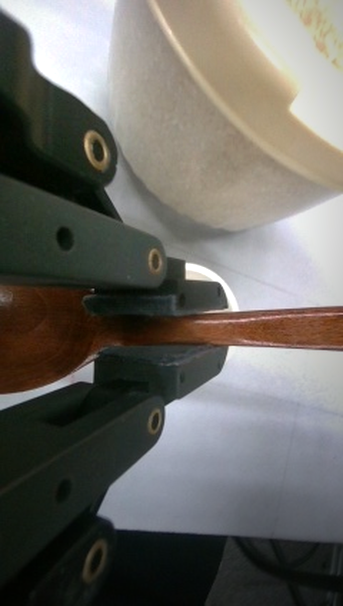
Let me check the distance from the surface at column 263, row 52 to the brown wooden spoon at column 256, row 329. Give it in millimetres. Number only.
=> 83
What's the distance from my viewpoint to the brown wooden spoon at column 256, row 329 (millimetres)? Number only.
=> 96
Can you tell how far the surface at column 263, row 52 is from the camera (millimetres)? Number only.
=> 91
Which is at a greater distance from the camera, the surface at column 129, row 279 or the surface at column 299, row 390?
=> surface at column 299, row 390
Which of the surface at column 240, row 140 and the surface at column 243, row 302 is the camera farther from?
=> surface at column 243, row 302
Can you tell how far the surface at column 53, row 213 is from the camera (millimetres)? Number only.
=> 53
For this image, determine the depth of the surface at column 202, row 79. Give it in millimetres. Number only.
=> 104
